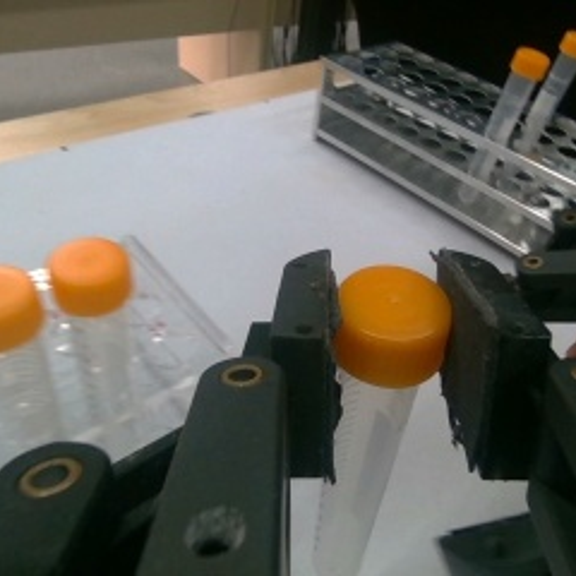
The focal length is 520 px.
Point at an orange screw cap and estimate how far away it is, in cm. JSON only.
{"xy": [90, 262], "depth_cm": 13.6}
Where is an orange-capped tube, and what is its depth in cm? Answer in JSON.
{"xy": [397, 308], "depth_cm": 10.0}
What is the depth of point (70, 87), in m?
1.979
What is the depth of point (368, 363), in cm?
9.6
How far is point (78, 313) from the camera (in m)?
0.136
